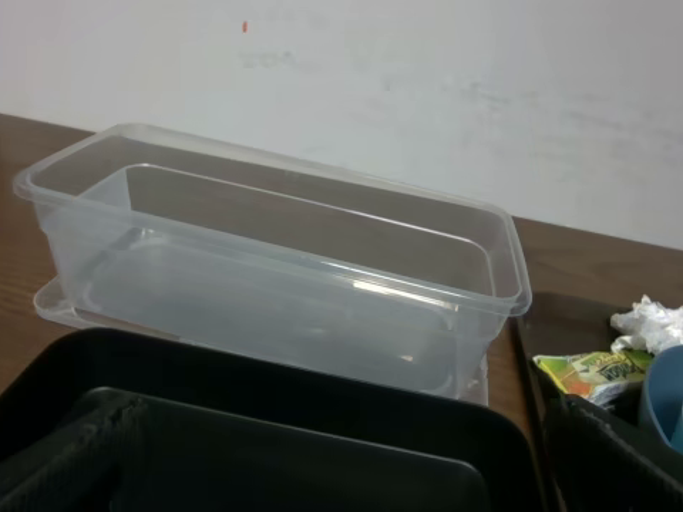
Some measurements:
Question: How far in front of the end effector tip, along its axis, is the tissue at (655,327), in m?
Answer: approximately 0.256 m

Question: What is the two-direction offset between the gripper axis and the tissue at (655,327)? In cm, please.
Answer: 26.3 cm to the right; 15.5 cm down

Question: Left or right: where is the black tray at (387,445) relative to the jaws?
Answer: right

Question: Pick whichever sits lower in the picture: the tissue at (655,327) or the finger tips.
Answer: the finger tips

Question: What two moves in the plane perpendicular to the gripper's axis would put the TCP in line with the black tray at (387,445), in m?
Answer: 0.024 m to the right; 0.153 m down

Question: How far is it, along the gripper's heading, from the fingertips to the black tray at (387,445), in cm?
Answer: approximately 12.9 cm

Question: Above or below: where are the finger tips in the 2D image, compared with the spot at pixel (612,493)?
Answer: above

